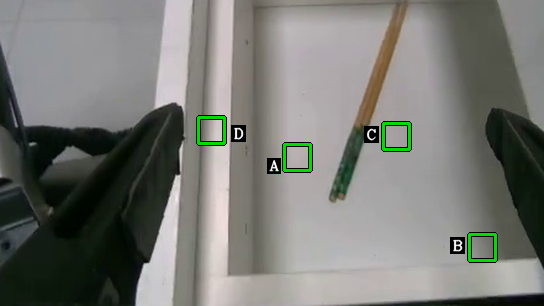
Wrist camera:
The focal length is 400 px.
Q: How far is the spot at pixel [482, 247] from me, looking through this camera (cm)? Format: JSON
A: {"value_cm": 34.0}
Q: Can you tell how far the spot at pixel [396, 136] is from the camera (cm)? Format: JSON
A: {"value_cm": 37.9}
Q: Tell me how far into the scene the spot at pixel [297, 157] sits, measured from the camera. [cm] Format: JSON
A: {"value_cm": 38.4}
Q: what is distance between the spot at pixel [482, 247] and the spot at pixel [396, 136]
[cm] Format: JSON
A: {"value_cm": 12.4}
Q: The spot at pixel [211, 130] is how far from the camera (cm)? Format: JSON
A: {"value_cm": 26.4}
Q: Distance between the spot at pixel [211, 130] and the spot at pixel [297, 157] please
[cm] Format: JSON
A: {"value_cm": 13.7}
